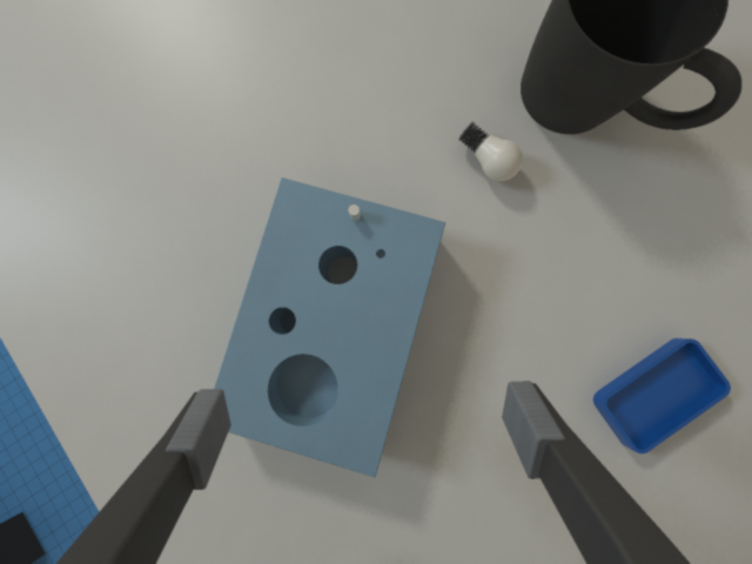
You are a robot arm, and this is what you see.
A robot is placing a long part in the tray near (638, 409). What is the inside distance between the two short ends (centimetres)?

6

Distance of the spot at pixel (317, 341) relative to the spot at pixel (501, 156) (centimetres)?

15

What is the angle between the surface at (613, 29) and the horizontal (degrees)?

83

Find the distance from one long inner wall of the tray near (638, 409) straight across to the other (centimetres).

3

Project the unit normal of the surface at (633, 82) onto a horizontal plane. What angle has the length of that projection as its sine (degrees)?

88

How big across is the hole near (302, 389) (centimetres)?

4

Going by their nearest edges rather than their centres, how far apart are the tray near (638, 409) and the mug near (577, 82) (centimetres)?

12

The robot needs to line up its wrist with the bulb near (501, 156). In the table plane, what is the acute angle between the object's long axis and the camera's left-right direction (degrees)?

42

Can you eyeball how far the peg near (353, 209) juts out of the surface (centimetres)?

1

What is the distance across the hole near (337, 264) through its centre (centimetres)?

2

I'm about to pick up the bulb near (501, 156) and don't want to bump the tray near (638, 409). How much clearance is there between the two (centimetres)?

13

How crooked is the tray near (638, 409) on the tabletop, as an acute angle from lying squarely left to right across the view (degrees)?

34

